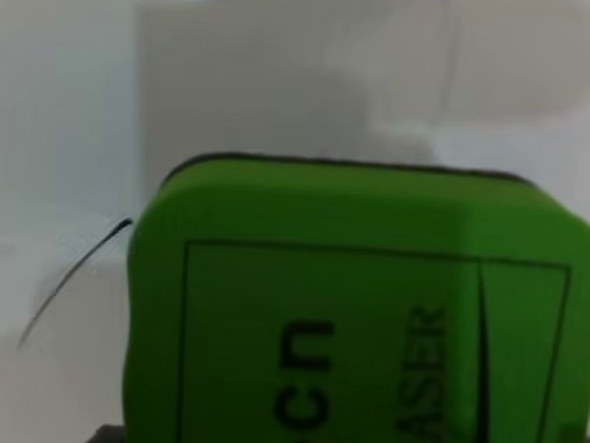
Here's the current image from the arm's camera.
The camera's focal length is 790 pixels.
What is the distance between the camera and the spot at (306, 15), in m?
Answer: 0.188
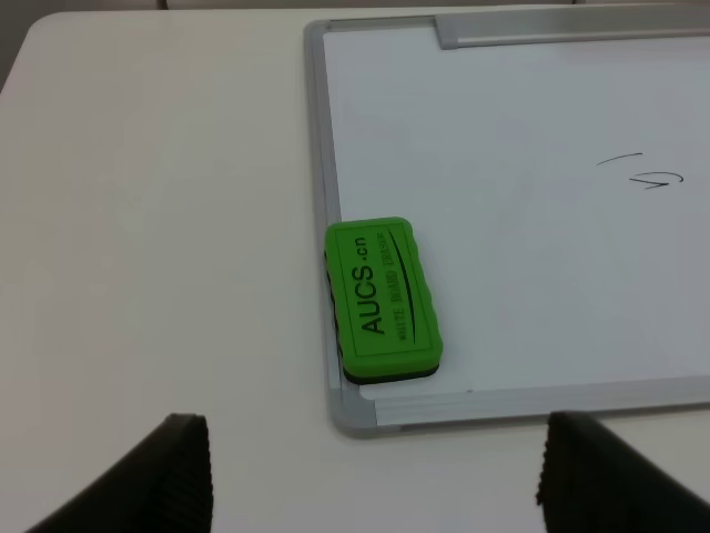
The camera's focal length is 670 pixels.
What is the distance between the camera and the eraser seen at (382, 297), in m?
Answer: 0.397
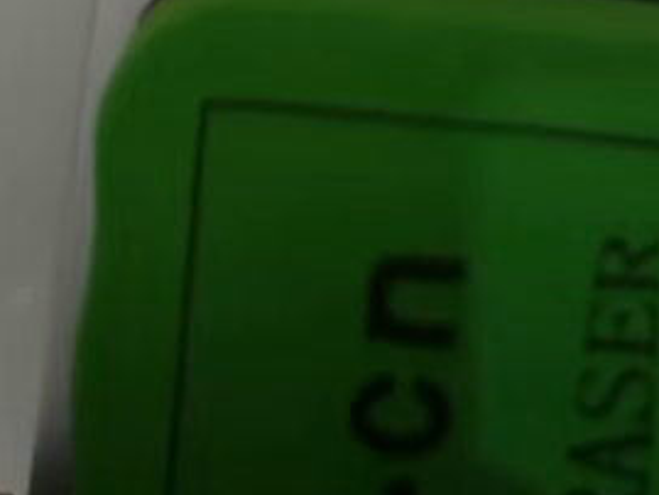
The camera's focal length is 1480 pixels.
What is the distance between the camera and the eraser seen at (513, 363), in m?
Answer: 0.101
